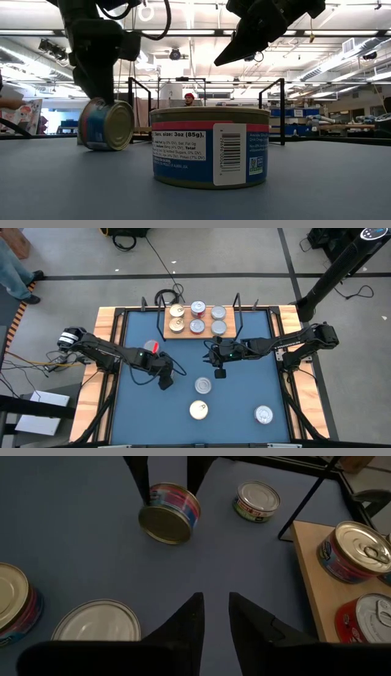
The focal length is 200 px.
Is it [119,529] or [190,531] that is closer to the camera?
[190,531]

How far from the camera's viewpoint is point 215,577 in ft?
0.99

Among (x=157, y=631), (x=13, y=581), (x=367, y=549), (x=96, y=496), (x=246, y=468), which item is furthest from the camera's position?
(x=246, y=468)

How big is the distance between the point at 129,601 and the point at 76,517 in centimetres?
17.4

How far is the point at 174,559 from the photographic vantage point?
308 mm

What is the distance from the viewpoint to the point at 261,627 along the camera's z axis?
6.7cm

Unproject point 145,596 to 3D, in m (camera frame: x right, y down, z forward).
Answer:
(-0.068, 0.039, 0.269)

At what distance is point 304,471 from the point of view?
0.50m

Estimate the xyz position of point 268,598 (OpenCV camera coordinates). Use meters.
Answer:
(0.108, 0.047, 0.300)

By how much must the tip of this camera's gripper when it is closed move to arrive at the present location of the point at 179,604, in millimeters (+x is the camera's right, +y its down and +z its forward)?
(-33, 31, 163)

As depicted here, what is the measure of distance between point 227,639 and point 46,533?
30.1 centimetres

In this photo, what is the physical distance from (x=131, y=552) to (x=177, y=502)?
0.11 meters

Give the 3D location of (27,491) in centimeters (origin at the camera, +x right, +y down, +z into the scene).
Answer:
(-28.3, -12.7, 33.1)

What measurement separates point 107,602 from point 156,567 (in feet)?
0.30

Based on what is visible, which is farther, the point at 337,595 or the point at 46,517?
the point at 46,517

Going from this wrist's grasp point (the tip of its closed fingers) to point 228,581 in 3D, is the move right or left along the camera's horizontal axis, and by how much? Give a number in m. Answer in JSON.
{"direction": "right", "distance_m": 0.038}

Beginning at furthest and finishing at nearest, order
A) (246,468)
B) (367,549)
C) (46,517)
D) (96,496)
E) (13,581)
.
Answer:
(246,468) > (96,496) > (46,517) > (367,549) > (13,581)

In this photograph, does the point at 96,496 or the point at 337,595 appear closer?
the point at 337,595

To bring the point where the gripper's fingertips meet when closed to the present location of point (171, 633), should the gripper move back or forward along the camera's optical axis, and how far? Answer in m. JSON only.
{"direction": "back", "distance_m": 0.046}

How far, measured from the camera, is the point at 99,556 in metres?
0.29

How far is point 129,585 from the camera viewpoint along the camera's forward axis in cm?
27.4

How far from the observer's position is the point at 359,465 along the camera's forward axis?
86.83 inches

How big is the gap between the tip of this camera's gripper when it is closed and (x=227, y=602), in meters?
0.18

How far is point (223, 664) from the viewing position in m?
0.24

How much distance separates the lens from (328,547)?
10.93 inches

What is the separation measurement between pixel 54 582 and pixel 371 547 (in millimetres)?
426

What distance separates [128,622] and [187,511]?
0.15 metres
